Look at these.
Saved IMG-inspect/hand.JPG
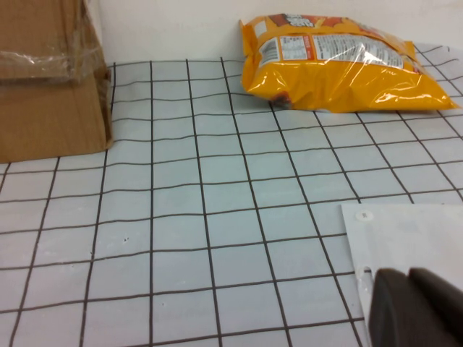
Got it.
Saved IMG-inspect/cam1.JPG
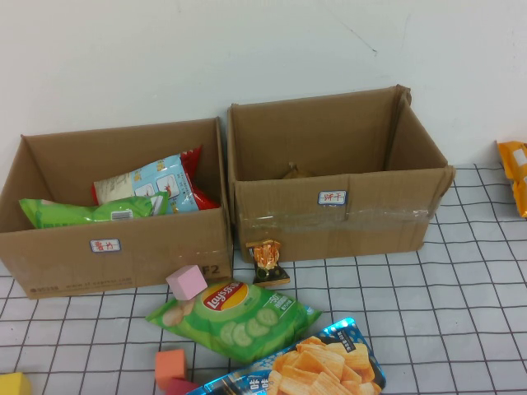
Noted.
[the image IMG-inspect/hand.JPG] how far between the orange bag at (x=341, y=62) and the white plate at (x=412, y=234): The orange bag at (x=341, y=62) and the white plate at (x=412, y=234) are 216 millimeters apart.
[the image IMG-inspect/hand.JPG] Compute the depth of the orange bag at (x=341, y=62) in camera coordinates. The picture puts the orange bag at (x=341, y=62) at a depth of 504 millimeters.
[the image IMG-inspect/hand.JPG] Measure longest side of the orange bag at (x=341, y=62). In real life, the orange bag at (x=341, y=62) is about 221 millimeters long.
